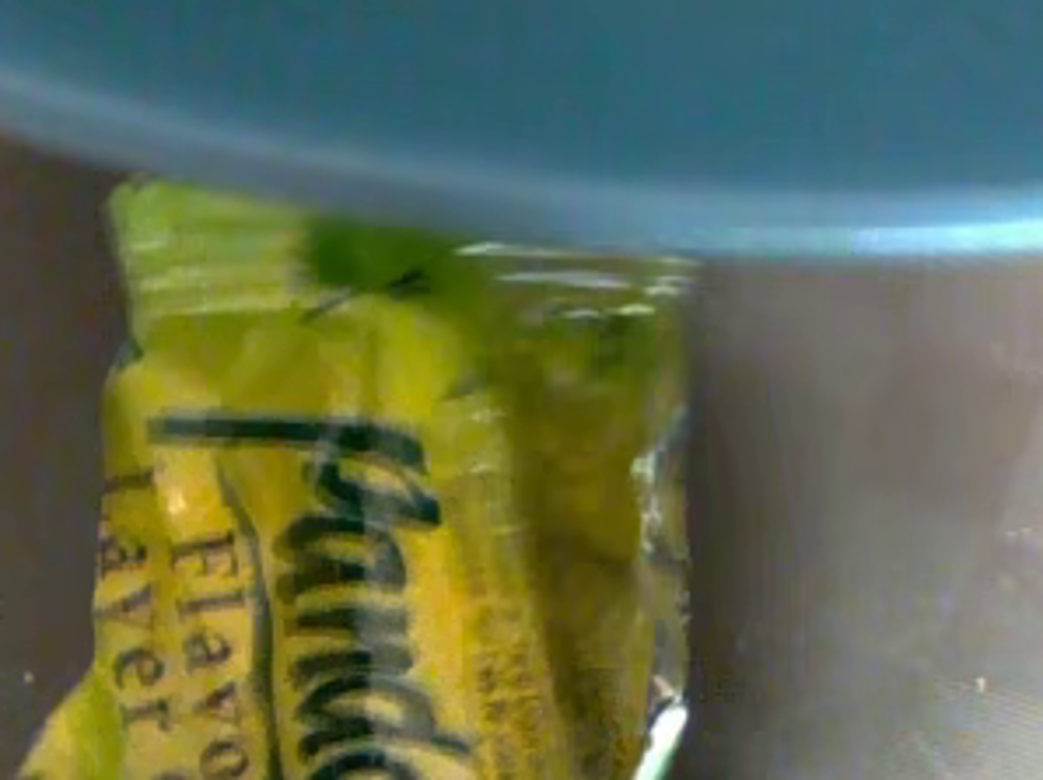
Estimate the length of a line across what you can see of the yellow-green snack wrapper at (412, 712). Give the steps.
Physical size ~ 4.3 cm
Edge pixels: (92, 667), (650, 746)
Apparent size = sqrt((650 - 92)**2 + (746 - 667)**2) = 564 px
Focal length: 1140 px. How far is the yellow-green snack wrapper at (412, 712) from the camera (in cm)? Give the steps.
Distance from the camera = focal length * physical size / apparent size = 1140 * 4.3 / 564 = 8.7 cm
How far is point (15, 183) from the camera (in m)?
0.09
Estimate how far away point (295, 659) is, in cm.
8.3
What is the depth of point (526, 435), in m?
0.08
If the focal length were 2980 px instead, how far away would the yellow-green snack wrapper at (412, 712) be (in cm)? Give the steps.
Distance from the camera = focal length * physical size / apparent size = 2980 * 4.3 / 564 = 22.7 cm
